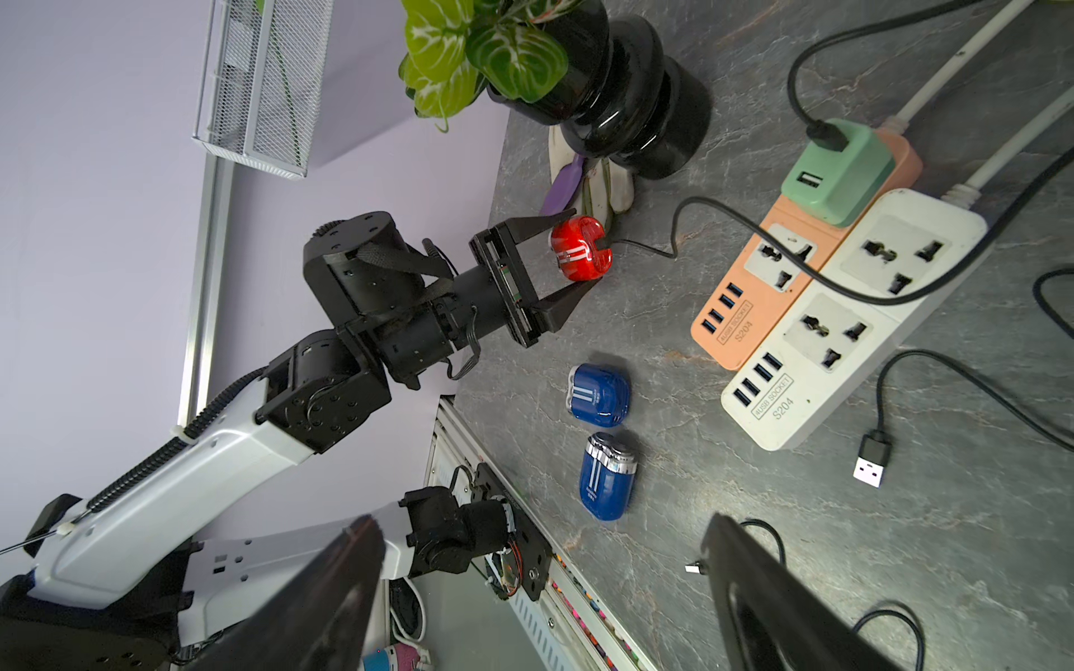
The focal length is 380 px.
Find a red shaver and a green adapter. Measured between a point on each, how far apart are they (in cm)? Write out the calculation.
Red shaver: pixel (580, 254), depth ≈ 33.5 cm
Green adapter: pixel (837, 174), depth ≈ 19.4 cm
Offset across the image ≈ 11.7 cm
Depth offset = 33.5 - 19.4 = 14.1 cm
Distance = √(offset across the image² + depth offset²) = √(11.7² + 14.1²) = 18.3 cm
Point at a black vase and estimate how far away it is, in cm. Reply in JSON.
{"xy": [628, 98], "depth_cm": 29.2}
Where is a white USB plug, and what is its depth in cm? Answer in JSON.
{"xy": [871, 464], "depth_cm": 22.3}
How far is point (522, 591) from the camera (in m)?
0.490
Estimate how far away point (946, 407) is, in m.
0.205
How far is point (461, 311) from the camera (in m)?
0.303
